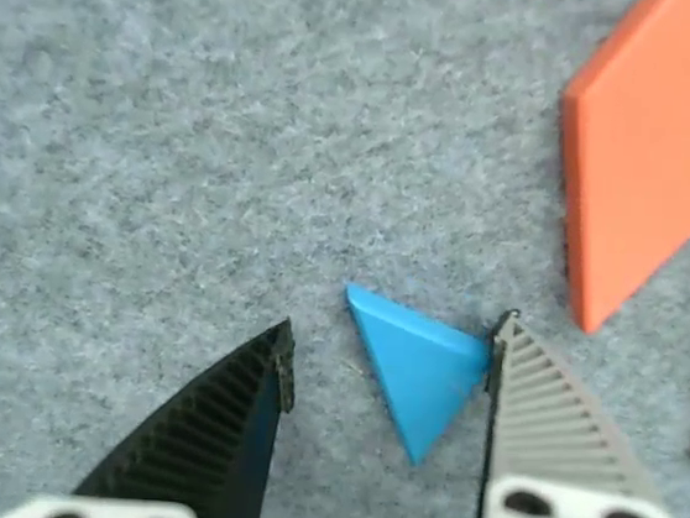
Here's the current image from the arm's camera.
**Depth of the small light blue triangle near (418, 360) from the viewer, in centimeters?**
12.0

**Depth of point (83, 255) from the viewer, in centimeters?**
11.9

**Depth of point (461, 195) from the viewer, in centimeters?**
11.4

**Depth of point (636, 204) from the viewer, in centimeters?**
10.5

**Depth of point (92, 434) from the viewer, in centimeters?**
13.8

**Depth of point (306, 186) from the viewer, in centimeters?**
11.3

